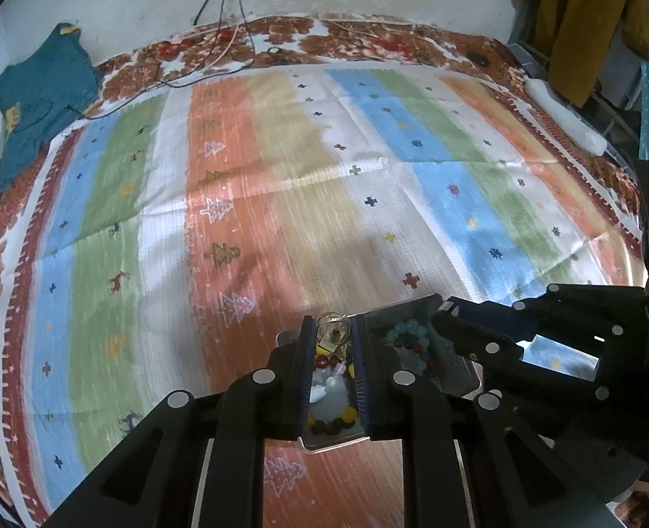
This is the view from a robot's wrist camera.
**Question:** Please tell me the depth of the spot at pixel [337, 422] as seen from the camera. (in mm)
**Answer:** About 214 mm

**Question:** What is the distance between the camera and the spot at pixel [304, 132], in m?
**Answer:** About 0.414 m

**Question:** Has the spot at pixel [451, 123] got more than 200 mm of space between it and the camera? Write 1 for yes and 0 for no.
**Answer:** 1

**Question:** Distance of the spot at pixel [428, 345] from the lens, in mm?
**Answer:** About 244 mm

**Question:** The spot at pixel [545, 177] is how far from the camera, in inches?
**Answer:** About 17.7 in

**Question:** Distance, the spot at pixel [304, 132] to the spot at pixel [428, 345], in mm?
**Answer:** About 359 mm

